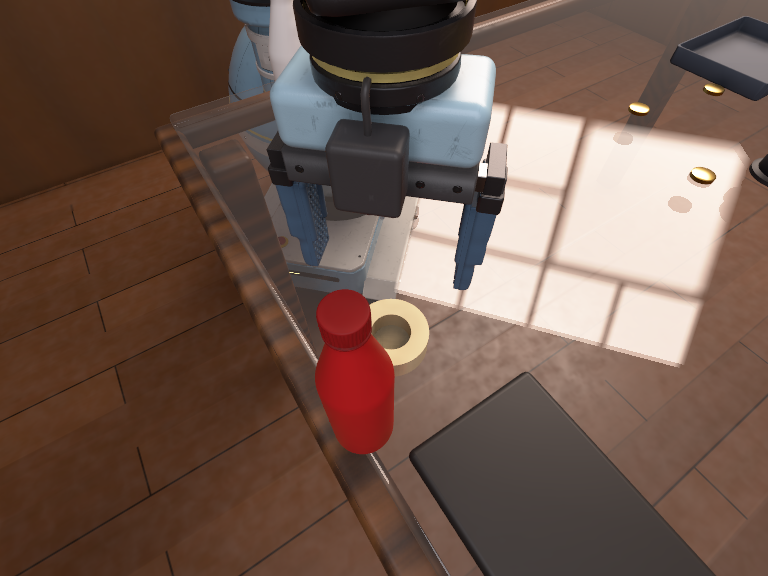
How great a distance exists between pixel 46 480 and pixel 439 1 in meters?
1.398

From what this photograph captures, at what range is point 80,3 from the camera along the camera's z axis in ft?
4.441

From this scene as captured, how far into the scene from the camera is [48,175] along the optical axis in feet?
5.419

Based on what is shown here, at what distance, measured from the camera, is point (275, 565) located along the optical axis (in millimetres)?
923

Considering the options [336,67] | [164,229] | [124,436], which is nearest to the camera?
[336,67]

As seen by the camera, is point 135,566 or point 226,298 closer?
point 135,566

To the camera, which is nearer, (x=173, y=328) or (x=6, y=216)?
(x=173, y=328)

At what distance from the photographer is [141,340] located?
1.264m

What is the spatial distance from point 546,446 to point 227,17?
1934 mm

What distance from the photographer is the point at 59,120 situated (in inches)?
60.80

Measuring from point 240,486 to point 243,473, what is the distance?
3.1cm

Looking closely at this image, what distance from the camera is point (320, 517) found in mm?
978

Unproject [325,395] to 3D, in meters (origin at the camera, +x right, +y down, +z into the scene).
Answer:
(-0.034, 0.063, 0.234)

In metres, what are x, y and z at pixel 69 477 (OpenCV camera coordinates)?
(-0.815, 0.491, 1.037)

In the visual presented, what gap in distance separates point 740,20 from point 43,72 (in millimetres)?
1997

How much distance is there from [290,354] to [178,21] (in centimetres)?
172.0

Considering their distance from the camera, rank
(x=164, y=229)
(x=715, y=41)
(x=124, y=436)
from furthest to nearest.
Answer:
(x=164, y=229) → (x=124, y=436) → (x=715, y=41)

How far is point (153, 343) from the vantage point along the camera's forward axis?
4.127ft

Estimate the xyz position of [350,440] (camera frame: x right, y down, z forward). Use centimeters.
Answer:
(-2.4, 10.9, 28.7)

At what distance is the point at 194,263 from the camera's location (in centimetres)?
144.2

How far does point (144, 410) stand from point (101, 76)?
1277mm

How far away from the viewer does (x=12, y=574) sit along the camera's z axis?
92.0cm
